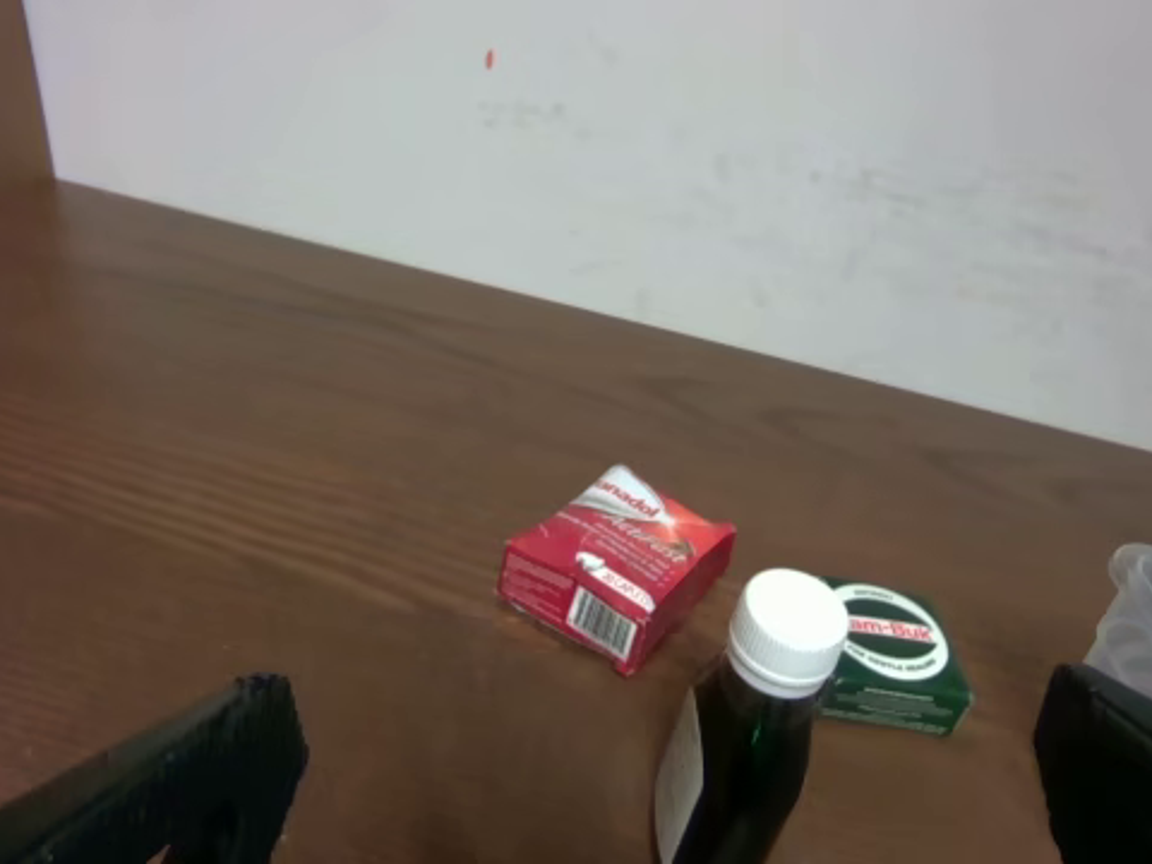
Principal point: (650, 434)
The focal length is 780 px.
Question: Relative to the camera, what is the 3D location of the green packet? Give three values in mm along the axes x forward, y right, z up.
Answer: 314, 99, -101

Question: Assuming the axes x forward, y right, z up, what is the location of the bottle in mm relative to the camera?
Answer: 214, 23, -86

